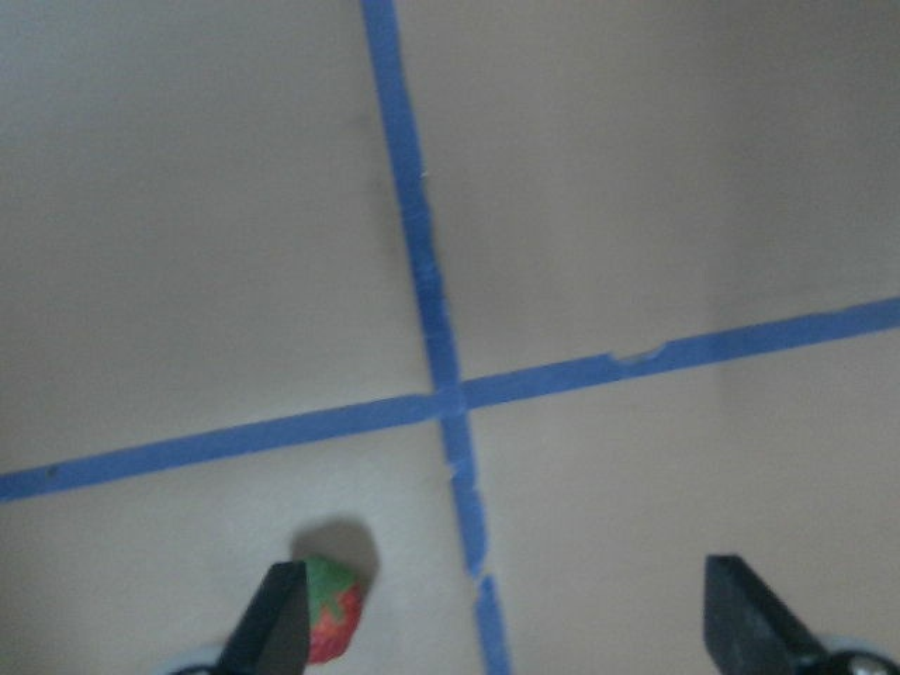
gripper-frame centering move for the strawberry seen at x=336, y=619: Left by 4.8 cm, then down by 3.3 cm.
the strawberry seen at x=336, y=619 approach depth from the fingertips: 3.8 cm.
